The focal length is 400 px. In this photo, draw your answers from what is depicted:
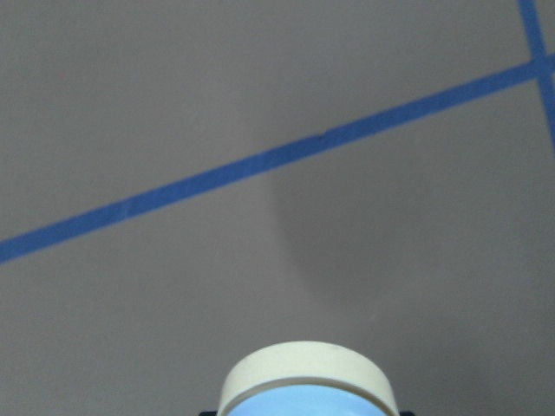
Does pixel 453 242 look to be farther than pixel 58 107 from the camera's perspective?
Yes

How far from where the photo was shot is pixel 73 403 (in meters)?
0.210

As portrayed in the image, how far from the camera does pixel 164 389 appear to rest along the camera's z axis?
0.705 ft

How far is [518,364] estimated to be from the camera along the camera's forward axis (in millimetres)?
241

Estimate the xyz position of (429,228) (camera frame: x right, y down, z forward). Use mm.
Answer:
(86, 11, 228)

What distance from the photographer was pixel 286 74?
21.2 cm

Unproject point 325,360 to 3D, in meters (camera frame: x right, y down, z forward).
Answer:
(0.014, 0.045, 0.120)

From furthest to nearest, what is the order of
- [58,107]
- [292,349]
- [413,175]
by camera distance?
1. [413,175]
2. [58,107]
3. [292,349]

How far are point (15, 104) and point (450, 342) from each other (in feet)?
0.873

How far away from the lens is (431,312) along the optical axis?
231 mm

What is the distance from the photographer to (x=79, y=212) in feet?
0.669

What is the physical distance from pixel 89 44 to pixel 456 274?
0.232 meters

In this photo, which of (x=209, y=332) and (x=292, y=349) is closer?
(x=292, y=349)

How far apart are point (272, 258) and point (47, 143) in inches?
5.04

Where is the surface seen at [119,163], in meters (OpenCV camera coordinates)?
(-0.080, -0.024, 0.205)

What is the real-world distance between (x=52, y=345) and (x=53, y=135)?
0.107 meters

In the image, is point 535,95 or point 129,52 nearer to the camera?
point 129,52

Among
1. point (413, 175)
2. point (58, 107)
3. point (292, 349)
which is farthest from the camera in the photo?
point (413, 175)

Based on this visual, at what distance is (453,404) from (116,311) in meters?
0.200

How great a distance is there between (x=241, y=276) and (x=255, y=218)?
0.032 meters

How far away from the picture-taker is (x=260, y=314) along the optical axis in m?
0.218

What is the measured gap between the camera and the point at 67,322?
207 mm

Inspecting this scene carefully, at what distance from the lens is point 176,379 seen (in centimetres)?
21.5
